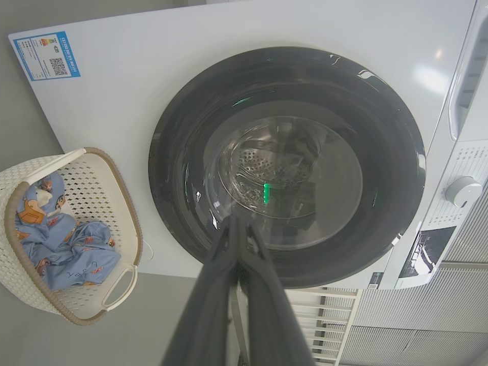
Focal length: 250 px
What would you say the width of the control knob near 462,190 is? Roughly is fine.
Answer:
Maybe 5 cm.
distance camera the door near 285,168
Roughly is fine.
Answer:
Roughly 48 cm.
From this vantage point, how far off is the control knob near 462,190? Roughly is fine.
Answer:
I'd say 40 cm.
